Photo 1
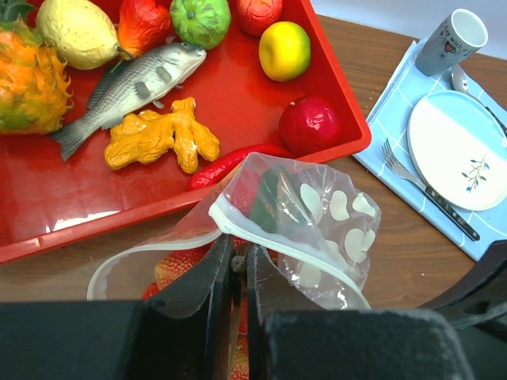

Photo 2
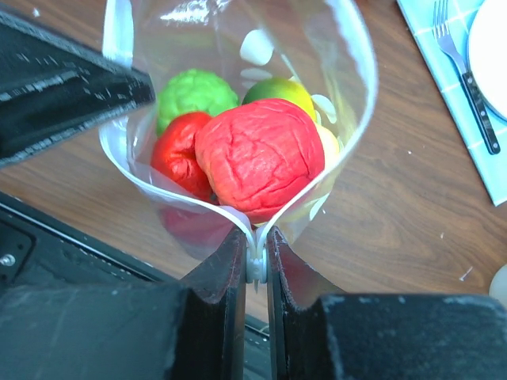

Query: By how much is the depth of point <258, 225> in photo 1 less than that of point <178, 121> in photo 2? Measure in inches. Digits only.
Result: 1.9
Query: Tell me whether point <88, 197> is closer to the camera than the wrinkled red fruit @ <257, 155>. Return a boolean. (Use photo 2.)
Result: False
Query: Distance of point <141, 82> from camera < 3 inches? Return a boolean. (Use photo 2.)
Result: False
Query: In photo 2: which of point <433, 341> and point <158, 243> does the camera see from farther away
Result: point <158, 243>
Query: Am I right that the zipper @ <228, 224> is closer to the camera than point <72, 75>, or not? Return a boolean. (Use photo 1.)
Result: True
